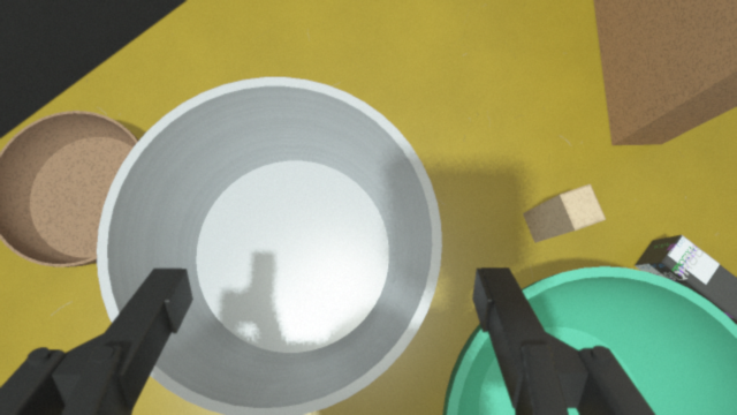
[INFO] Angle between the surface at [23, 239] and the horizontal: 77°
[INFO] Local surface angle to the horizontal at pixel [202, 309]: 77°
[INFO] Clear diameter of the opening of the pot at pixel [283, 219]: 126 mm
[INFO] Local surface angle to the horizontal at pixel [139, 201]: 81°
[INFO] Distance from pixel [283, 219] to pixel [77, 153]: 116 mm
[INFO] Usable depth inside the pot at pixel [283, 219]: 68 mm
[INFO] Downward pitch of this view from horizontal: 79°
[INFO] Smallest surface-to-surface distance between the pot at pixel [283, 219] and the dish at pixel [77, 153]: 12 mm
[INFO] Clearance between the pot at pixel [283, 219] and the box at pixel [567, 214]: 61 mm
